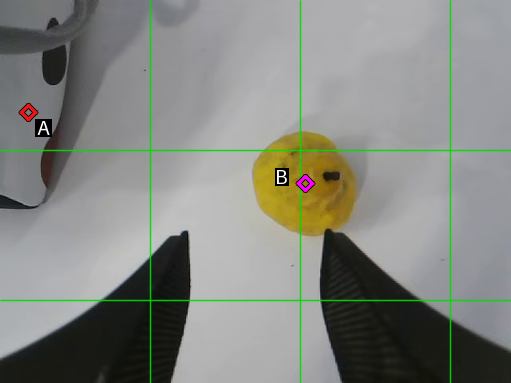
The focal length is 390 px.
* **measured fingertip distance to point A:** 23.7 cm
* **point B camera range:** 26.0 cm
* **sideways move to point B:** right: 3.7 cm
